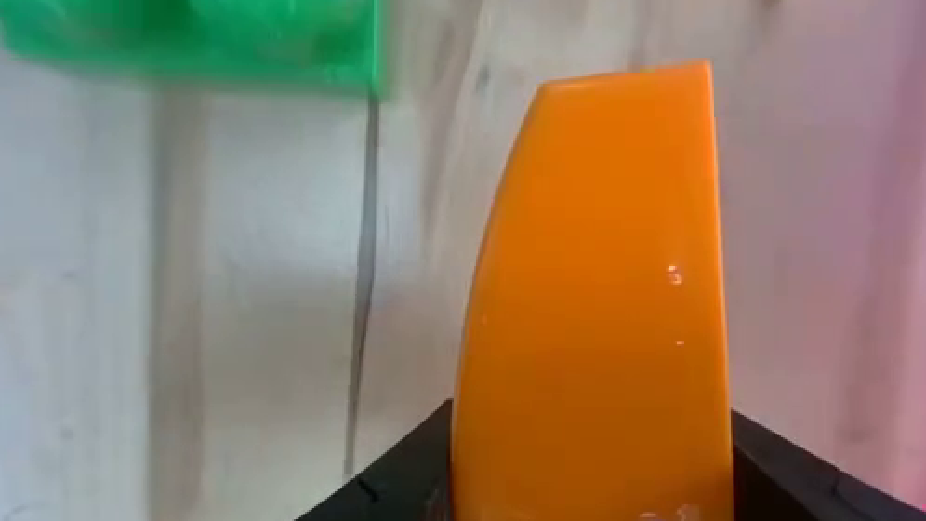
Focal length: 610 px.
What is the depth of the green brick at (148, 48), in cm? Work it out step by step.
Physical size ≈ 6.4 cm
Endpoints: (8, 48), (382, 48)
Size in the image = 382 − 8 = 374 px
Distance = focal length × physical size ÷ size in the image = 610 × 6.4 ÷ 374 = 10.4 cm
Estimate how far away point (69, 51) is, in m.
0.103
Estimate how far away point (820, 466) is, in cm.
7.8
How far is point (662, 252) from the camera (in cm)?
7.8
